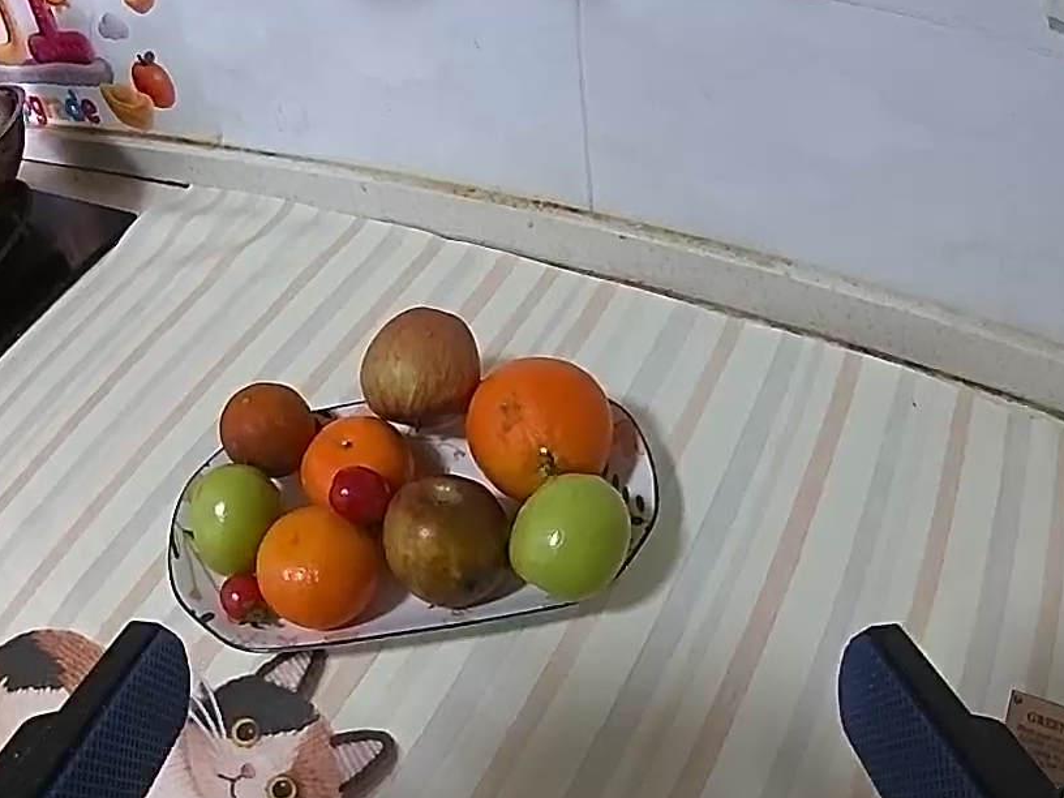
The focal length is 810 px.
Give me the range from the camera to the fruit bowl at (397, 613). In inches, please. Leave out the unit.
16.1
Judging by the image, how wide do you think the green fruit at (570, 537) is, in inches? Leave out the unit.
2.2
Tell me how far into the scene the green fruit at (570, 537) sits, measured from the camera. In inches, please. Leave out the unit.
14.5
